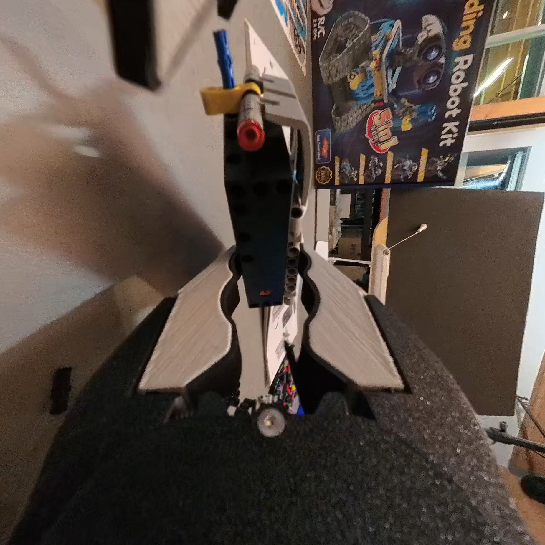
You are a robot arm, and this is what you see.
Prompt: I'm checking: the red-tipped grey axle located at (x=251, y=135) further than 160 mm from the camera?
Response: No.

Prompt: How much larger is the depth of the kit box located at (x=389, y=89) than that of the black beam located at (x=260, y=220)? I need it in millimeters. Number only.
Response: 249

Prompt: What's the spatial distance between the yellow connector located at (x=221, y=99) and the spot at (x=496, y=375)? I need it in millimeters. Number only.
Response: 658

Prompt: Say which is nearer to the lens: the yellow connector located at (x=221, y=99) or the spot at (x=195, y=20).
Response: yellow connector located at (x=221, y=99)

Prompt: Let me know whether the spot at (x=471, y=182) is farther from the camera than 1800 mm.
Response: Yes.

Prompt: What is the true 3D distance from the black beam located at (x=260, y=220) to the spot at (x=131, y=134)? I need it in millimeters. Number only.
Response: 77

